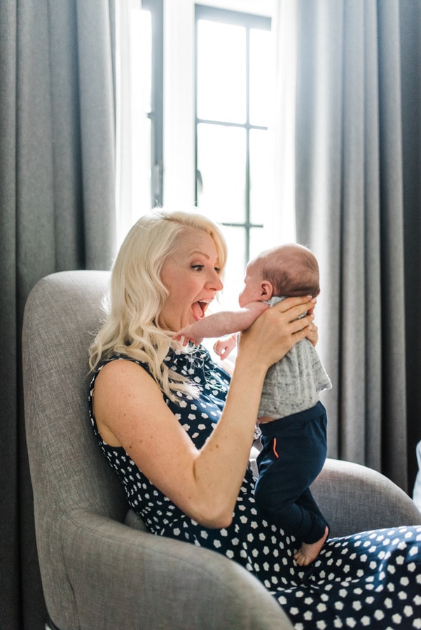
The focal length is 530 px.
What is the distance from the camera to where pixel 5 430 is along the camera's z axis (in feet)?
5.48

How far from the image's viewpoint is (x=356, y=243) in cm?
202

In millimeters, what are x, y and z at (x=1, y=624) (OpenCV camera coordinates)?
(-657, 973, 1671)

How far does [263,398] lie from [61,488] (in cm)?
46

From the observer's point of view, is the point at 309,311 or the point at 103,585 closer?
the point at 103,585

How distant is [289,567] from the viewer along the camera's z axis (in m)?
1.12

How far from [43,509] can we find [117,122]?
128cm

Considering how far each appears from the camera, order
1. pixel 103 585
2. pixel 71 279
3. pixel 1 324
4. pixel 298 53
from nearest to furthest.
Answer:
1. pixel 103 585
2. pixel 71 279
3. pixel 1 324
4. pixel 298 53

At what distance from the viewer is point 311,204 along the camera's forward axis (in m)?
2.04

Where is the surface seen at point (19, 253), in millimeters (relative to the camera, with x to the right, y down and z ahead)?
(-605, -196, 1685)

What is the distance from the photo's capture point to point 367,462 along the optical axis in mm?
2080

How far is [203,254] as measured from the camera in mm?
1305

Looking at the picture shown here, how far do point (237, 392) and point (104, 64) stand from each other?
1228 millimetres

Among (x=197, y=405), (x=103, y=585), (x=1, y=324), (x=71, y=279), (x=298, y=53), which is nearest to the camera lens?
(x=103, y=585)

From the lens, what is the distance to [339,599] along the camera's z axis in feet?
3.19

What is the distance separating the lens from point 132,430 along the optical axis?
1005mm

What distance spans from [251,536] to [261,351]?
14.9 inches

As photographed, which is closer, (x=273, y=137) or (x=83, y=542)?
(x=83, y=542)

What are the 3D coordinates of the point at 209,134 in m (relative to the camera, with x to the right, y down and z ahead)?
(0.00, -0.77, 2.28)

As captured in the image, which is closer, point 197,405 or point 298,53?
point 197,405

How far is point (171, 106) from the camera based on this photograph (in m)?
2.16

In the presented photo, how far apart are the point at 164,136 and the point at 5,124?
2.34 feet

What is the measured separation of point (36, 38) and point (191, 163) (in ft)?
2.50
